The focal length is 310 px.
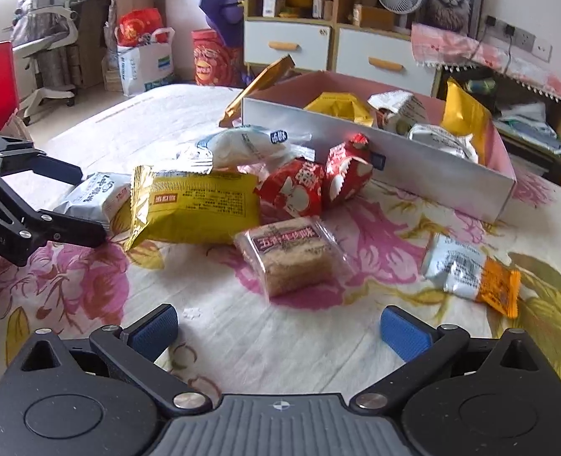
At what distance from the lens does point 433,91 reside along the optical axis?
2.993 ft

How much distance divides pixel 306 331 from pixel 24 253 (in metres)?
0.160

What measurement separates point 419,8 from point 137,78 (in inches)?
56.76

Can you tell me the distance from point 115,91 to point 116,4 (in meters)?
0.582

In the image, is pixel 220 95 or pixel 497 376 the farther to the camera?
pixel 220 95

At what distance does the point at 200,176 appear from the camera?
187mm

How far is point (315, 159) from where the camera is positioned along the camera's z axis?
0.895 ft

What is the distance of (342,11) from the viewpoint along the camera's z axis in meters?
0.927

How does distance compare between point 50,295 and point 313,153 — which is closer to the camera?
point 50,295

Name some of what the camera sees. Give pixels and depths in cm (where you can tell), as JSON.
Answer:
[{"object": "yellow packet", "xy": [194, 203], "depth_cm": 18.0}, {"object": "clear wrapper", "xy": [290, 253]}, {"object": "box", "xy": [428, 174], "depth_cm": 22.7}, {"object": "red wrappers", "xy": [315, 184], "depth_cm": 20.2}]

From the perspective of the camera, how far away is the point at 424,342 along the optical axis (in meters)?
0.098

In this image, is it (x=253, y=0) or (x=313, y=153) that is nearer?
(x=313, y=153)

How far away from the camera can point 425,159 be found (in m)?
0.221

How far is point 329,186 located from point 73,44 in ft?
8.020

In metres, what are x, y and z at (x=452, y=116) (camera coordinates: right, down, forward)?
(0.190, -0.125, 0.292)

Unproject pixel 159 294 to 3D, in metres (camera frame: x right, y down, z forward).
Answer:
(-0.068, 0.037, 0.163)

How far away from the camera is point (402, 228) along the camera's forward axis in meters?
0.209

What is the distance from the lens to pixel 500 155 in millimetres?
248
